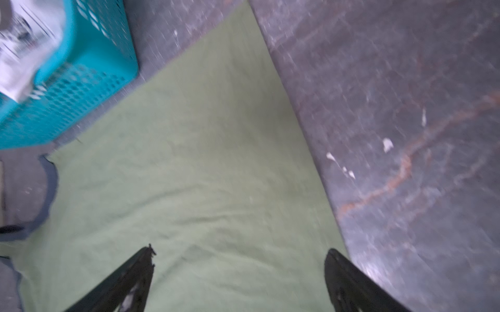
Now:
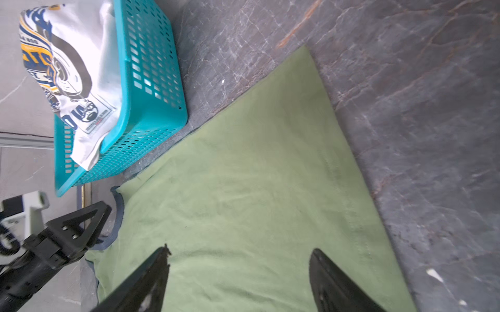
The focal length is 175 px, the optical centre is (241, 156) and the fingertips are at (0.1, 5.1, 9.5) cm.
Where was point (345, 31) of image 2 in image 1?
out of view
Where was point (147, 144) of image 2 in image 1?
[91, 96]
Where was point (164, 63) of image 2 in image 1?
[110, 7]
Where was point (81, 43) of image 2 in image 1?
out of view
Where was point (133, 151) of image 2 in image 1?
[75, 103]
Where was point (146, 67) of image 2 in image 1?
[90, 1]
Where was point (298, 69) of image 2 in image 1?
[242, 19]
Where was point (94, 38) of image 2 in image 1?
out of view
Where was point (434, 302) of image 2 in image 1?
[331, 175]
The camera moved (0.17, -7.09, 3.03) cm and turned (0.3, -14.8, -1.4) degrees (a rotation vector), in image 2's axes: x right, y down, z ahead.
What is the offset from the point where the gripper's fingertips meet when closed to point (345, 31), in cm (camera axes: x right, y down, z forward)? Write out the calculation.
Match in image 1: out of view, so can't triangulate
Depth by eye ≈ 15.5 cm
Right of the camera ≈ 9.2 cm
Down from the camera ≈ -10.3 cm
From the fingertips = (right, down, depth) - fingertips = (9.2, -10.3, 15.5) - (0.1, 5.1, 9.5) = (9.1, -15.4, 6.0) cm
Is that point where the fingertips would close? no
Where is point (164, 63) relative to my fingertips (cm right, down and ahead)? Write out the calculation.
Match in image 1: (110, 7)
Lens distortion: small, but non-square pixels can throw off triangulation
Depth by eye ≈ 25.1 cm
Right of the camera ≈ -11.1 cm
Down from the camera ≈ -12.4 cm
From the fingertips = (right, down, depth) - fingertips = (-11.1, -12.4, 25.1) - (0.1, 5.1, 9.5) = (-11.2, -17.5, 15.6) cm
Is that point where the fingertips would close? no
